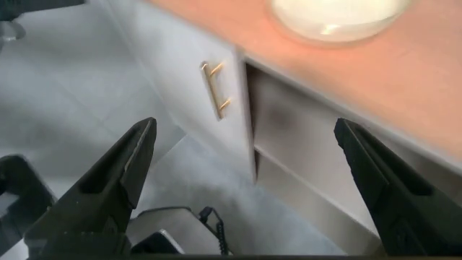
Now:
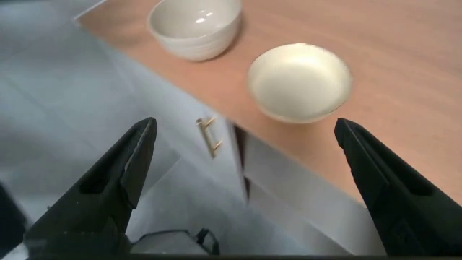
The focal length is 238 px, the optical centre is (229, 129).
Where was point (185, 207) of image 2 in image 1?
[189, 186]
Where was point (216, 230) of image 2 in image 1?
[220, 209]
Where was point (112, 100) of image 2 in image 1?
[110, 62]
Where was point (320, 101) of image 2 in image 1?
[362, 19]
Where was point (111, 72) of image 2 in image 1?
[108, 29]
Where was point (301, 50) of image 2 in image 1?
out of view
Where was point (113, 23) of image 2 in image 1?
out of view
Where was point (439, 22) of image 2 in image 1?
out of view
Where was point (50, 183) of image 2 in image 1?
[43, 152]
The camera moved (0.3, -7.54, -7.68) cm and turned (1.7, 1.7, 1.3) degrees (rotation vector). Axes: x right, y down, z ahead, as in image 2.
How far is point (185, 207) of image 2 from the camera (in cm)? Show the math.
In image 1: (189, 186)
Lens distortion: small
Without the rotation = (189, 186) rotated by (-1.7, -1.7, -1.3) degrees = (183, 195)
Disparity in y = 195 - 207 = -12 px
Pixels from centre = 195 - 129 = 66 px
Depth = (focal length * move down - pixels from centre * move ahead) / disparity = (238 * (-7.54) - 66 * (-7.68)) / (-12) = (-1794.52 - (-506.88)) / (-12) = -1287.64 / (-12) = 107.3 cm
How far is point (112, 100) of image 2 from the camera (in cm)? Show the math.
In image 1: (110, 62)
Lens distortion: small
Without the rotation = (110, 62) rotated by (-1.7, -1.7, -1.3) degrees = (101, 71)
Disparity in y = 71 - 100 = -29 px
Pixels from centre = 71 - 129 = -58 px
Depth = (focal length * move down - pixels from centre * move ahead) / disparity = (238 * (-7.54) - (-58) * (-7.68)) / (-29) = (-1794.52 - 445.44) / (-29) = -2239.96 / (-29) = 77.2 cm
